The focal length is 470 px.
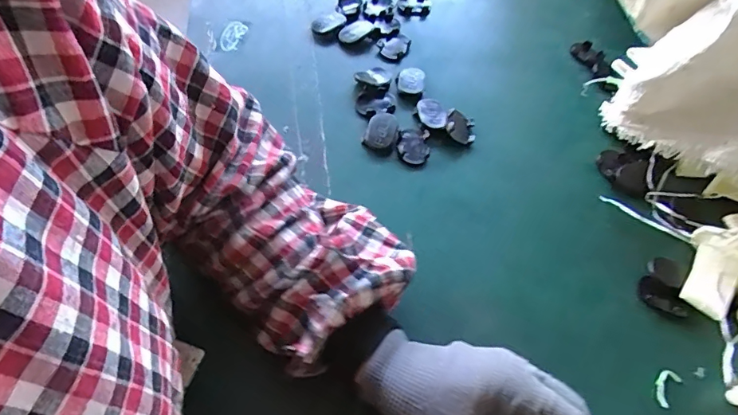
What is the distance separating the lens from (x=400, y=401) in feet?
0.926

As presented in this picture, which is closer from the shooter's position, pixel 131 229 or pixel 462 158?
pixel 131 229

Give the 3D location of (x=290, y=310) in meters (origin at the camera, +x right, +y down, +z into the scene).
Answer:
(-0.053, 0.068, 0.318)

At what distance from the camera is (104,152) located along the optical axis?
0.203 metres

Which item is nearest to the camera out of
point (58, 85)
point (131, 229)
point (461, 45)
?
point (58, 85)

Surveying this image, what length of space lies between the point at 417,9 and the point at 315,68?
6.84 inches

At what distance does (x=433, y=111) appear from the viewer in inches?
19.25

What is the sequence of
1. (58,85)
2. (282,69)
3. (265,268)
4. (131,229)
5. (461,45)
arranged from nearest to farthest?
(58,85) < (131,229) < (265,268) < (282,69) < (461,45)

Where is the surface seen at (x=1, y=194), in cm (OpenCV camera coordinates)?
(-12.1, -0.4, 15.2)

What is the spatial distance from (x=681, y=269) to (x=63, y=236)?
17.89 inches

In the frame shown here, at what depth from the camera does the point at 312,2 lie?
57.1 centimetres

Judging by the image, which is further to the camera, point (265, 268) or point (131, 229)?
point (265, 268)

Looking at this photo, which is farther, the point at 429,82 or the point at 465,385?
the point at 429,82

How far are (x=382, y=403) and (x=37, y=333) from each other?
0.189 metres

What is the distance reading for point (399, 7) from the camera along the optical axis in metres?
0.584

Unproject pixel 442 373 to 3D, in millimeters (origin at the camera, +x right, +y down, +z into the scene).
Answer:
(43, 97, 285)

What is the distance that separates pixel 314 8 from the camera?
56.5 centimetres

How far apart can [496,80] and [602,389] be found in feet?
1.133

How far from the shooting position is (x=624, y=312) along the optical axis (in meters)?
0.401

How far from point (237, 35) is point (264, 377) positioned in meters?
0.378

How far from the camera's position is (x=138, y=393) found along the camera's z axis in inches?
8.20

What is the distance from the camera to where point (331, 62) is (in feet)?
1.710

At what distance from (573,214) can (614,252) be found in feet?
0.152
